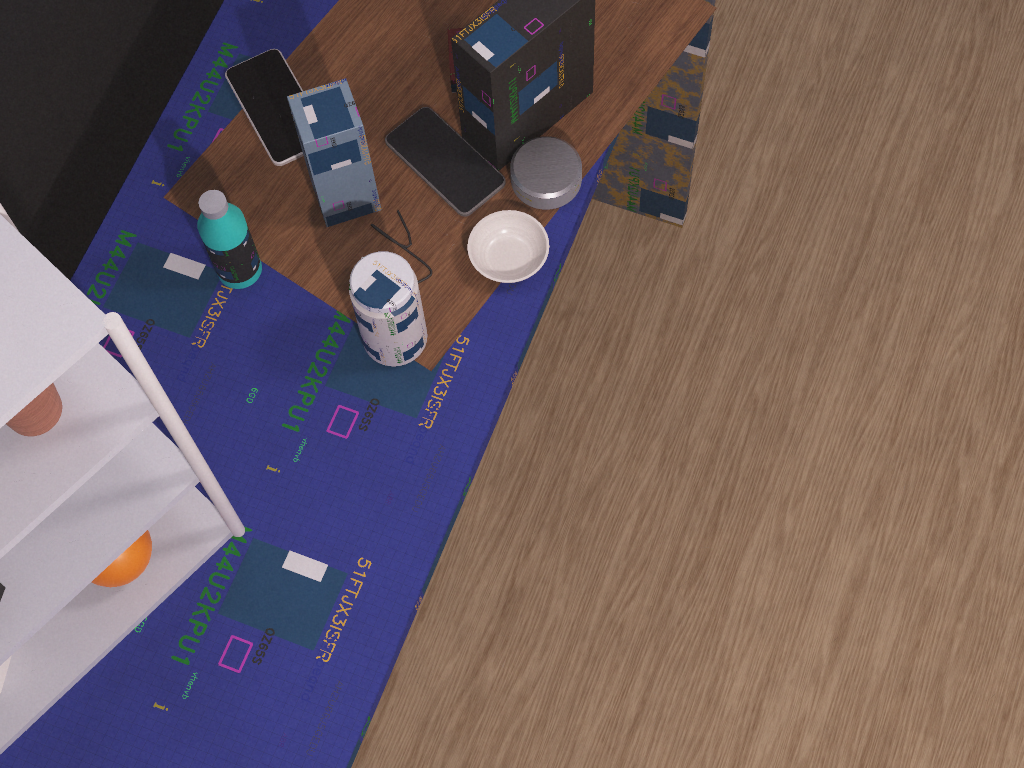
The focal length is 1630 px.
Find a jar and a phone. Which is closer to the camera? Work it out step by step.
Jar: at (388, 308), depth ≈ 172.6 cm
Phone: at (268, 102), depth ≈ 199.8 cm
Compare the depths: 172.6 < 199.8
Answer: jar
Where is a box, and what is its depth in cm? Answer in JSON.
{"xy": [522, 71], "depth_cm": 181.9}
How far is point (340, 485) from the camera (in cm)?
180.8
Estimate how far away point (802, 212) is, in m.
2.976
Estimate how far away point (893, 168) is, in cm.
300.6
